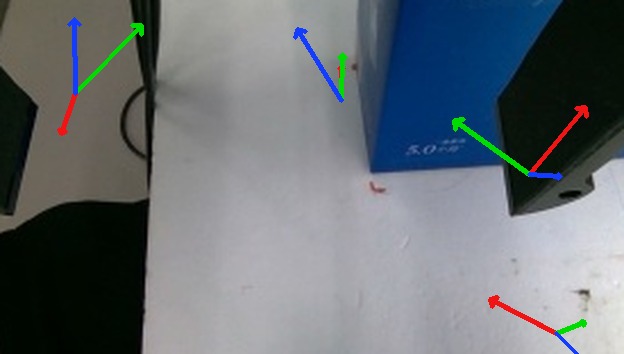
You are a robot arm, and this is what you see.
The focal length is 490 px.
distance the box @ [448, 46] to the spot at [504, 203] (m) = 0.134
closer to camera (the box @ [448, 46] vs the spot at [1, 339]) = box @ [448, 46]
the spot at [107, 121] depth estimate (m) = 1.105
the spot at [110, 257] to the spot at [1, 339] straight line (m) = 0.098
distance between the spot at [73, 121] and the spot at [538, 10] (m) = 1.101
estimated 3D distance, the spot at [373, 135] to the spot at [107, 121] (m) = 0.957
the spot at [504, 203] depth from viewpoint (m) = 0.308
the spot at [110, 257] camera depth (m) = 0.392
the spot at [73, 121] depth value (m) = 1.105
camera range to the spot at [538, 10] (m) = 0.197
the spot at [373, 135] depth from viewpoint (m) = 0.289
